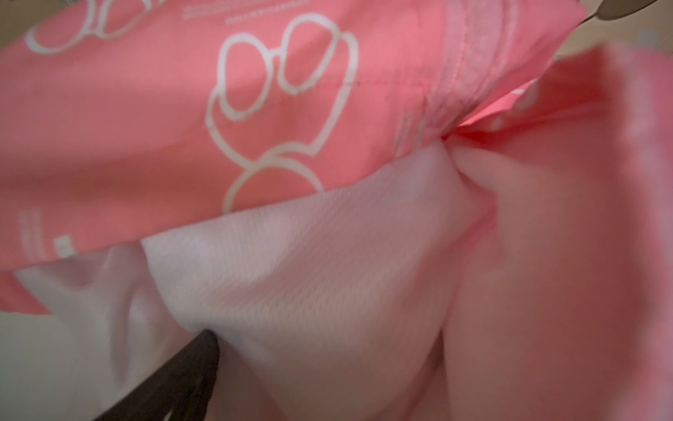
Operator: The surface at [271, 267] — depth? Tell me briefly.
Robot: The camera is 91 millimetres from the surface at [271, 267].
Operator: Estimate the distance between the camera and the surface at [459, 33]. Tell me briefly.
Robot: 63 millimetres.
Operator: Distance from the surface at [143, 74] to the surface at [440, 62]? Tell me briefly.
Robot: I get 80 millimetres.
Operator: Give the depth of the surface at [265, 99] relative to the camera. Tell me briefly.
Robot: Approximately 62 millimetres.
